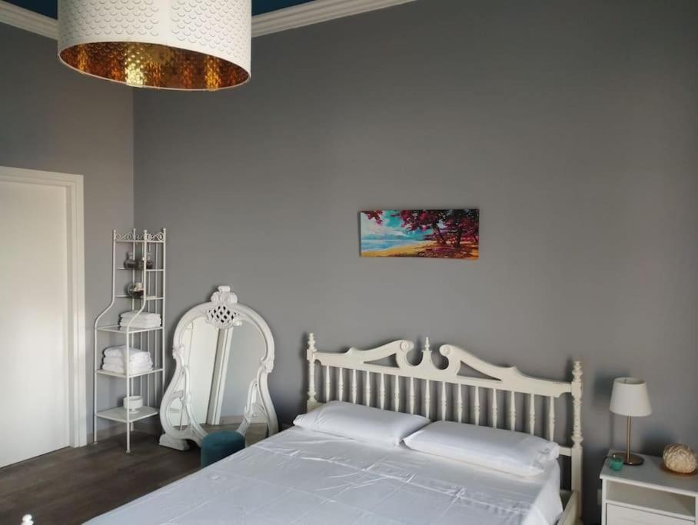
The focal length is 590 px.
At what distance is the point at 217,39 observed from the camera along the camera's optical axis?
1628 mm

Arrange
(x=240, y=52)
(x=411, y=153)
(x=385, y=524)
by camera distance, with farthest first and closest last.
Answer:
(x=411, y=153)
(x=385, y=524)
(x=240, y=52)

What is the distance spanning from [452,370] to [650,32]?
1969 millimetres

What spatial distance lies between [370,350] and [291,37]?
212cm

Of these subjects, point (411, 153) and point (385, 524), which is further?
point (411, 153)

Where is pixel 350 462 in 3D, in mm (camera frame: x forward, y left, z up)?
(2898, -6, -975)

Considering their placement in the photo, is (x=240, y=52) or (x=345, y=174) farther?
(x=345, y=174)

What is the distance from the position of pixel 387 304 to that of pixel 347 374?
550 mm

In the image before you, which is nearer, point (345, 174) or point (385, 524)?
point (385, 524)

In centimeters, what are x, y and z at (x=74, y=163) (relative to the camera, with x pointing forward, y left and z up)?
(431, 199, 72)

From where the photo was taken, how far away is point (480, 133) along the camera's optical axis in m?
3.29

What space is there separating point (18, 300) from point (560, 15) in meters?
3.84

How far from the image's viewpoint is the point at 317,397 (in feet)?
12.8

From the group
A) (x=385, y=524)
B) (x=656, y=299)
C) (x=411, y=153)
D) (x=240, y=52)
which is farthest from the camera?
(x=411, y=153)

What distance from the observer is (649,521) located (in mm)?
2537

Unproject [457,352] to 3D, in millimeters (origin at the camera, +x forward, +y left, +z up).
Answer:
(3312, -607, -502)

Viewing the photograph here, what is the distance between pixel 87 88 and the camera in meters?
4.39

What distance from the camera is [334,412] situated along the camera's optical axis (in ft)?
11.1

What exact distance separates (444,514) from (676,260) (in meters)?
1.62

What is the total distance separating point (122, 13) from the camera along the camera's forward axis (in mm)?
1521

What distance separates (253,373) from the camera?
4.08 meters

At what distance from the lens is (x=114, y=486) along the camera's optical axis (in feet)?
12.3

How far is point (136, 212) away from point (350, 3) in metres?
2.39
